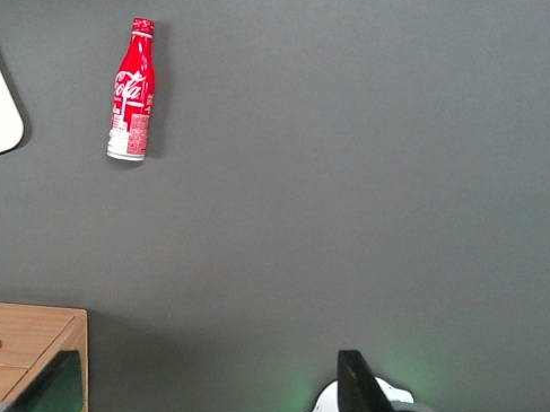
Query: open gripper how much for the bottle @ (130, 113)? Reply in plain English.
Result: A grasp on the bottle @ (130, 113) requires a jaw opening of about 5.2 centimetres.
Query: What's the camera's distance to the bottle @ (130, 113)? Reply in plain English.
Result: The bottle @ (130, 113) has a depth from the camera of 58.3 centimetres.
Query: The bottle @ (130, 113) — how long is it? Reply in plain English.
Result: Measured end to end, the bottle @ (130, 113) is approximately 18.8 centimetres.
